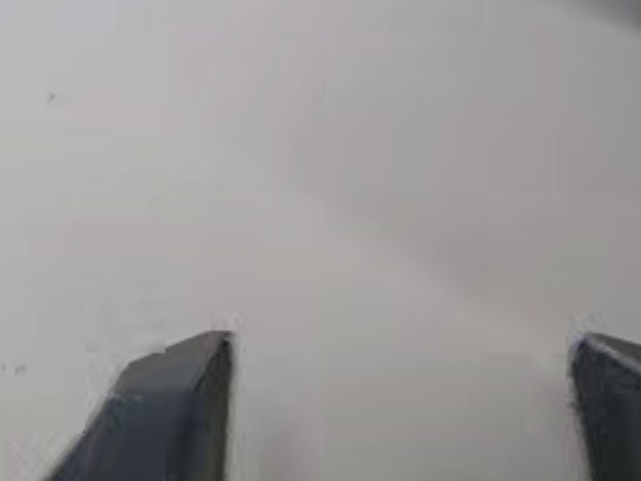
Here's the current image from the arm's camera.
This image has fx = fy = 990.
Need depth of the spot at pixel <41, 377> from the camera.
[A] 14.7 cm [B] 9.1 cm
A
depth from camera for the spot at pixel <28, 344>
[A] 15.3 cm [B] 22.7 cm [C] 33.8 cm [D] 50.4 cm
A
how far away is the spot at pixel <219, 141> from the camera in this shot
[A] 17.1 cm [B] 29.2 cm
A
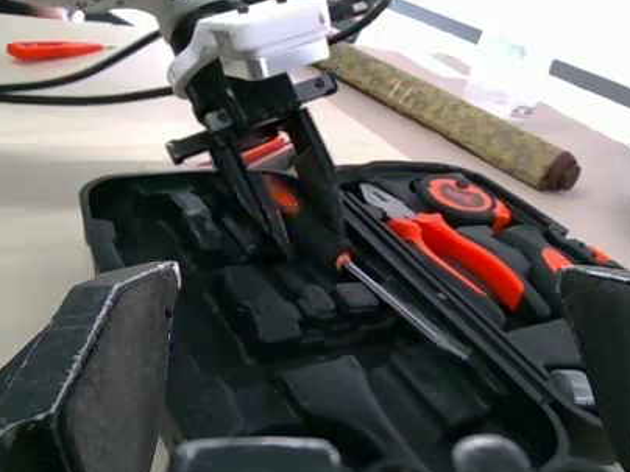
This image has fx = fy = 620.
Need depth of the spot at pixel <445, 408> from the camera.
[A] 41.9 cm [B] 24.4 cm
B
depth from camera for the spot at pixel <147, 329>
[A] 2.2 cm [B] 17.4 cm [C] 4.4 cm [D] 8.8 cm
D
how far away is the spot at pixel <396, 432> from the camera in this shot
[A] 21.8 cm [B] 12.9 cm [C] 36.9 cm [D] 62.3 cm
A
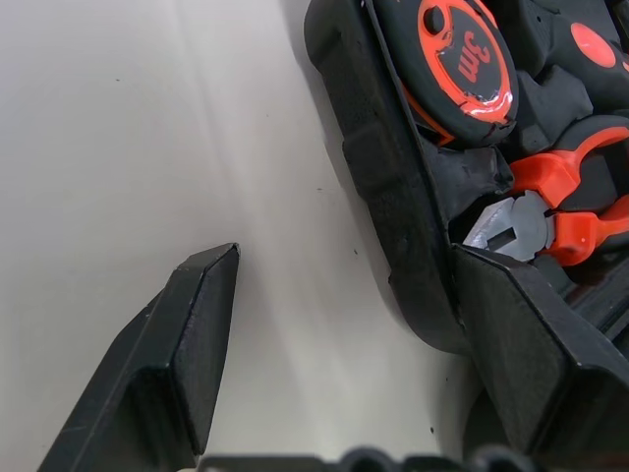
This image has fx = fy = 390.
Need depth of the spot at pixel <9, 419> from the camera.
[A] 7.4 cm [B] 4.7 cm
A
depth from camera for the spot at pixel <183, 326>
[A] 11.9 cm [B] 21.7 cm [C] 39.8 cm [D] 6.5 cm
D
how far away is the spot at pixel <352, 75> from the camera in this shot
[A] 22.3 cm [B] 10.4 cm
B
